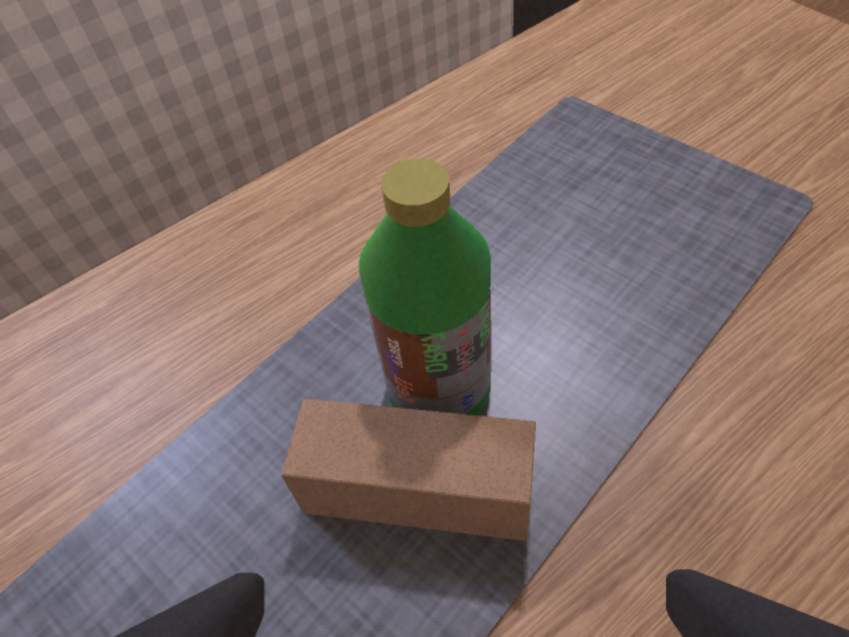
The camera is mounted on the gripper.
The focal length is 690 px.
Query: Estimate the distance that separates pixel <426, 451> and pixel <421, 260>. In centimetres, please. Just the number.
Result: 10.3
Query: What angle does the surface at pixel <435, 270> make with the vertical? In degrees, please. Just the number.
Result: 30
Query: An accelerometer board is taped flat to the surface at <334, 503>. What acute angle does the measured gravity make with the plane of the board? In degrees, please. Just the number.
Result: 0
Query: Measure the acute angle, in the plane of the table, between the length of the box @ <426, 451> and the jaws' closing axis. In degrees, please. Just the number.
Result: 9
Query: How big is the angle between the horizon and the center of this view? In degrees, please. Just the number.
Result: 53
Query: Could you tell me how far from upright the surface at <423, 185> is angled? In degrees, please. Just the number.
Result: 90
